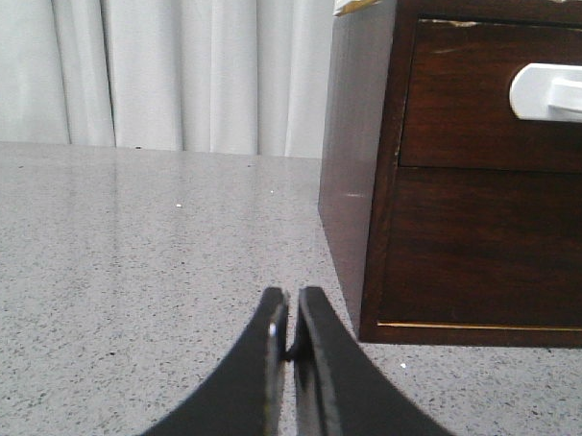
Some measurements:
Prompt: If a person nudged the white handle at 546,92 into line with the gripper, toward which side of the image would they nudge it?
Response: Left

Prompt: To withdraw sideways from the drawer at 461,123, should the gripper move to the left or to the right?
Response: Left

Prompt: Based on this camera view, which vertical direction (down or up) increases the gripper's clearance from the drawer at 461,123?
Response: Down

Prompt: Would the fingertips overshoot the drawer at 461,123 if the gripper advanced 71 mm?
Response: No

